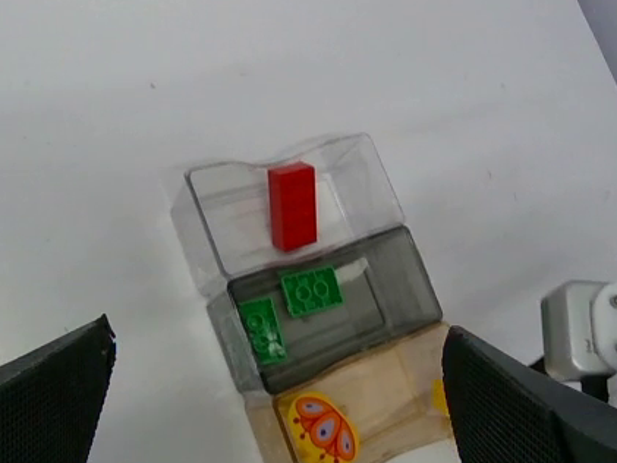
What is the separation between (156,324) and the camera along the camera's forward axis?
41.0 centimetres

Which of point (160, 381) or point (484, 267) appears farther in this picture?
point (484, 267)

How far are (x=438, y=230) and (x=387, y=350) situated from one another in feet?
0.444

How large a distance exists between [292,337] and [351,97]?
242 millimetres

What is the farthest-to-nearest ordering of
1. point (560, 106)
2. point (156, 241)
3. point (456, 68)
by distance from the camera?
point (560, 106)
point (456, 68)
point (156, 241)

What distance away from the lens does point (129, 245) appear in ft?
1.375

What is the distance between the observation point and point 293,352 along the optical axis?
45.0 cm

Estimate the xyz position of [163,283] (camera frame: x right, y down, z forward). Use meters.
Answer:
(-0.108, 0.039, 0.422)

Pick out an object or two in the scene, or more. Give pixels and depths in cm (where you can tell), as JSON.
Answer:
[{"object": "smoky grey tray", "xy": [402, 295], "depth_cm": 47.6}, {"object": "clear tray", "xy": [214, 211]}, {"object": "red lego", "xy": [292, 204], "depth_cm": 44.3}]

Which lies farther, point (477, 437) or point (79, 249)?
point (79, 249)

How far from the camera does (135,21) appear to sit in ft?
1.568

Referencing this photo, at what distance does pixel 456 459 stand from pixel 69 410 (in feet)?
1.441

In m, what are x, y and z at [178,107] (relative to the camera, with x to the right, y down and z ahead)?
(-0.106, -0.100, 0.471)

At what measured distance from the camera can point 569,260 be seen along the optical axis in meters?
0.626

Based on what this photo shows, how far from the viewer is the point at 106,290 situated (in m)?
0.402

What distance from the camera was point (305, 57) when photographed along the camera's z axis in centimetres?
54.6

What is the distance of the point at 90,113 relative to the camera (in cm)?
43.7

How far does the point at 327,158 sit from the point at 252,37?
5.11 inches
